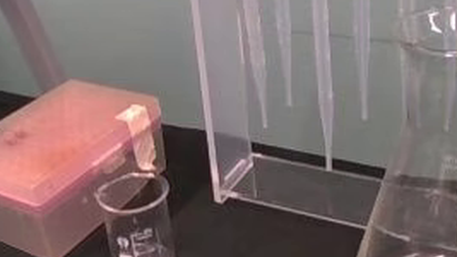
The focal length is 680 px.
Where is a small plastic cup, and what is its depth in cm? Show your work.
Position in the image: (130, 201)
Endpoints: (106, 230), (169, 225)
Apparent size = sqrt((169 - 106)^2 + (230 - 225)^2) = 63 px
Actual size: about 3.4 cm
Distance from the camera = focal length * actual size / apparent size = 680 * 3.4 / 63 = 36.7 cm
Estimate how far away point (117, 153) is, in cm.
41.7
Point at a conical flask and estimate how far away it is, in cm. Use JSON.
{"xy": [442, 244], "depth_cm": 30.7}
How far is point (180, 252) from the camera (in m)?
0.390
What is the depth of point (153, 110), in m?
0.445
